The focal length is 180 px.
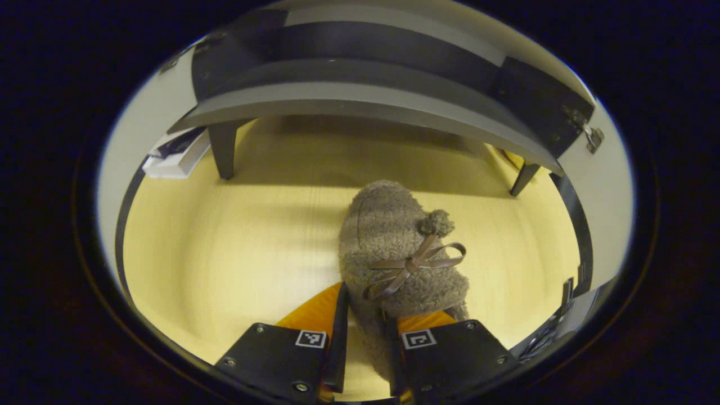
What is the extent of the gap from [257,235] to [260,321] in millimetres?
98

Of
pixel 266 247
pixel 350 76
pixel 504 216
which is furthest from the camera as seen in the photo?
pixel 504 216

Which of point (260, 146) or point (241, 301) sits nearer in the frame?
point (241, 301)

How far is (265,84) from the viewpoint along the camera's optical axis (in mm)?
96

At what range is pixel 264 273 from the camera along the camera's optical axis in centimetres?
13.8

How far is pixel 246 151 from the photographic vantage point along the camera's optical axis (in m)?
0.208

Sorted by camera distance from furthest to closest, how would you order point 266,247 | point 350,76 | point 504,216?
point 504,216 > point 266,247 > point 350,76

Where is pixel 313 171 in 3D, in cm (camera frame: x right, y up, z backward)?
(-5.7, 4.3, -20.3)

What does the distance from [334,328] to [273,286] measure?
93mm

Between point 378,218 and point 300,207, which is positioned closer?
point 378,218

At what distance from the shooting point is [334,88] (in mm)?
95

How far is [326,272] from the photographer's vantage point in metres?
0.150

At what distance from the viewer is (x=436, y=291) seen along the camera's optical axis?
0.083 meters

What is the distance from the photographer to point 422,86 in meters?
0.125

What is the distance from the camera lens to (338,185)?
19.7 cm

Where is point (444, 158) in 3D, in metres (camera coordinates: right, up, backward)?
(0.130, 0.081, -0.251)

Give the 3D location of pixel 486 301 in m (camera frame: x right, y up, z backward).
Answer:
(0.149, -0.132, -0.144)

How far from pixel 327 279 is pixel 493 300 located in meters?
0.202

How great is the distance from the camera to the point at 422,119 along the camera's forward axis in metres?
0.097

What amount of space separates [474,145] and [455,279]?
12.76 inches

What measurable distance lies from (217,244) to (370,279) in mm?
166

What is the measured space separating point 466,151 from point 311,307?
0.340 metres

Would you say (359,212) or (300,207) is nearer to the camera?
(359,212)
